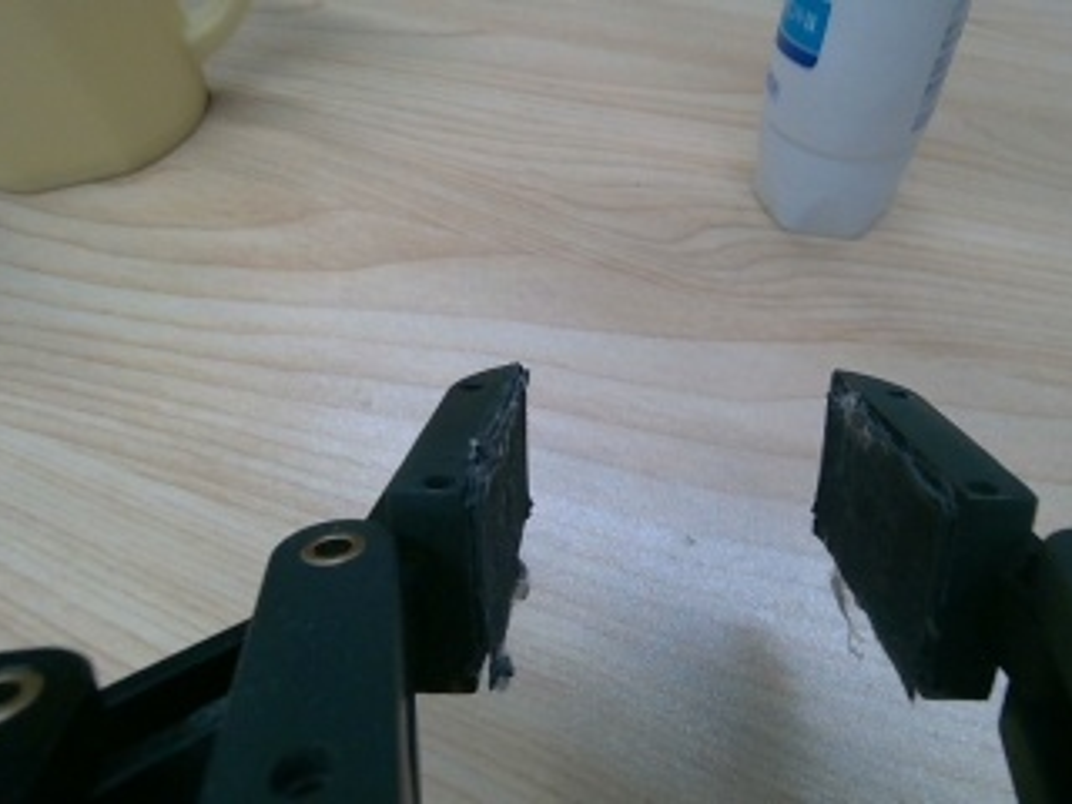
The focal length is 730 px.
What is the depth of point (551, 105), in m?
0.222
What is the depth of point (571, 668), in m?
0.125
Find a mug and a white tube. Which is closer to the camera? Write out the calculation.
Mug: pixel (55, 88), depth ≈ 18.0 cm
White tube: pixel (859, 61), depth ≈ 14.4 cm
Compare the depths: 14.4 < 18.0
Closer: white tube
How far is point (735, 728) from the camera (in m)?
0.119
